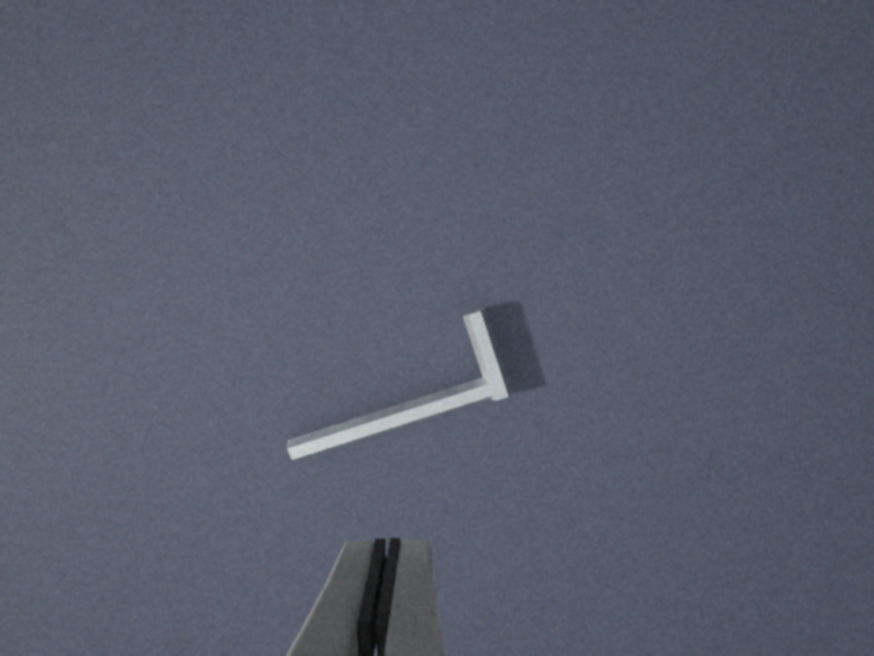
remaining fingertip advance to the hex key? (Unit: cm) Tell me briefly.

Looks like 8.8 cm.

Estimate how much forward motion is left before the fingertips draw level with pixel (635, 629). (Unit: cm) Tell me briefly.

About 9.4 cm, forward only.

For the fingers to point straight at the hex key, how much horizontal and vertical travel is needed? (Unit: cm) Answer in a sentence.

Jog 0.3 cm right and 0.4 cm up.

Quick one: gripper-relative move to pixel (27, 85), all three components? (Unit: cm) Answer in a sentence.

Move 11.1 cm left, 9.7 cm up and 9.4 cm forward.

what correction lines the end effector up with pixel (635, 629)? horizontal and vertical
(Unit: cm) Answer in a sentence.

Move 7.2 cm right and 7.2 cm down.

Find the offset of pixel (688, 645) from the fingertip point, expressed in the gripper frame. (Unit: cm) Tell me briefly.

Should be 8.9 cm right, 7.8 cm down and 9.4 cm forward.

